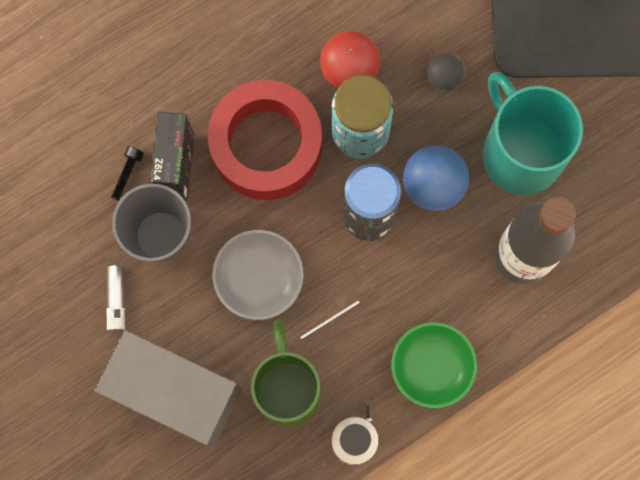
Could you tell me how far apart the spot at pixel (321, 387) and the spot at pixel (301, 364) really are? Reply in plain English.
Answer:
My estimate is 0.04 m.
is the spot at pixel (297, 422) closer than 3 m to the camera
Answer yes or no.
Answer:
yes
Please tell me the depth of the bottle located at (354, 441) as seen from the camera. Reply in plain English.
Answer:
It's roughly 1.34 m from the lens.
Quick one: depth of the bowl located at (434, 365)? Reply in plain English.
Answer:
The camera is 1.44 m from the bowl located at (434, 365).
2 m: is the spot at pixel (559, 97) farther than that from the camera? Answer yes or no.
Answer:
no
